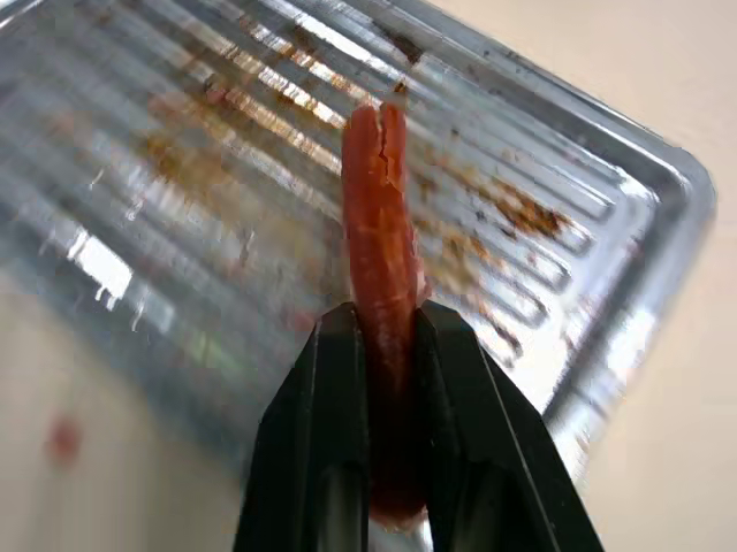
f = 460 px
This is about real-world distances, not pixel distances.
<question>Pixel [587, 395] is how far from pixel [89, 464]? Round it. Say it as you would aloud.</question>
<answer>thirteen centimetres</answer>
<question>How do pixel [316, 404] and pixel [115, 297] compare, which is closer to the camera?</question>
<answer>pixel [316, 404]</answer>
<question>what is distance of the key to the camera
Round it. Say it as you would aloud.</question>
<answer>no key in view</answer>
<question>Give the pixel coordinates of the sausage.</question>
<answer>[381, 242]</answer>
